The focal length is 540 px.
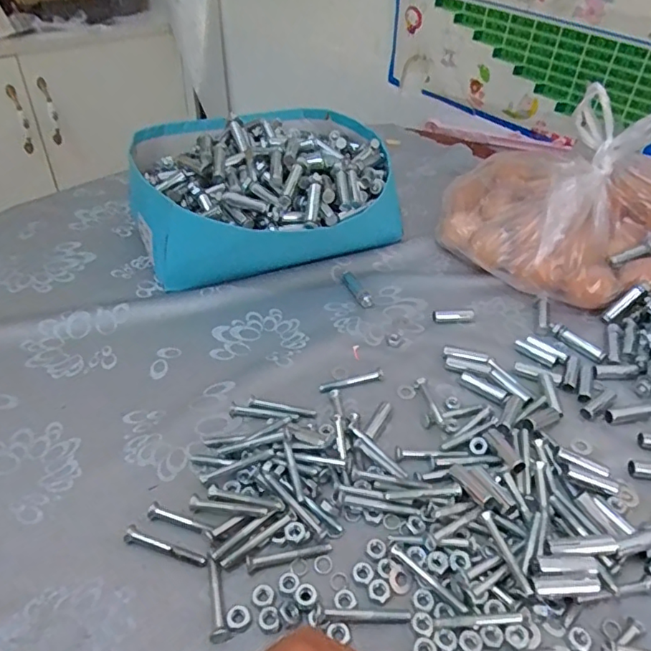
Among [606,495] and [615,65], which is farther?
[615,65]

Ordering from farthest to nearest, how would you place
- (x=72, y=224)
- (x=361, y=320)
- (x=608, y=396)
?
(x=72, y=224) > (x=361, y=320) > (x=608, y=396)

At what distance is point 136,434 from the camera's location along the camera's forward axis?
41.9 centimetres

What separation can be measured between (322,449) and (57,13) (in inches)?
46.81

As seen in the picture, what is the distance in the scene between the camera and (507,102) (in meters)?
0.812

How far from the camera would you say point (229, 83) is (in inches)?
52.18

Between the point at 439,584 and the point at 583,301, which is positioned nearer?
the point at 439,584

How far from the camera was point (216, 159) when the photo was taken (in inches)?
21.68

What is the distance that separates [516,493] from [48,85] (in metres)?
1.214

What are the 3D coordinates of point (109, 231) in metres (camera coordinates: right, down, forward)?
(-0.254, -0.111, 0.639)

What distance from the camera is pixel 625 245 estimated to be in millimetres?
570

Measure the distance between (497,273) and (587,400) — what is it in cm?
16.7

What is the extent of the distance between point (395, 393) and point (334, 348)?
0.241 ft

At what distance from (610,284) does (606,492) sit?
223 mm

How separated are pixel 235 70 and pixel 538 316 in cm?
106.3

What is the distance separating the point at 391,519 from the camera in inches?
14.62

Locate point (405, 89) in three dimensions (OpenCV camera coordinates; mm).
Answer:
(139, -410, 946)

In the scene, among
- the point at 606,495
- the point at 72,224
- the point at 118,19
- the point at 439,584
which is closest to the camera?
the point at 439,584

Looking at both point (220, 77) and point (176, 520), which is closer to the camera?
point (176, 520)

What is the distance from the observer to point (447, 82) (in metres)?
0.873

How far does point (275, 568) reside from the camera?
342 mm

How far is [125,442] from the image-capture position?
413 millimetres

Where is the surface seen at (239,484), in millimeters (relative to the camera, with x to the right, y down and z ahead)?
(-60, 112, 383)
